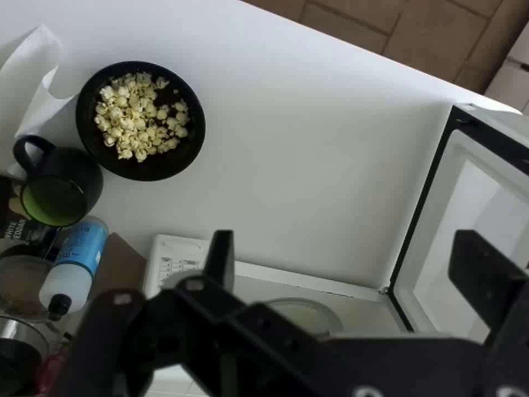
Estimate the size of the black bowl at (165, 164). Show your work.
Physical size ≈ 18.3 cm
Opposite edges: (76, 121), (204, 121)
Size in pixels = 204 − 76 = 128 px
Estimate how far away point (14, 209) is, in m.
0.644
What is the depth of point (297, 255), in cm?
82.4
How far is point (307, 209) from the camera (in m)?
0.767
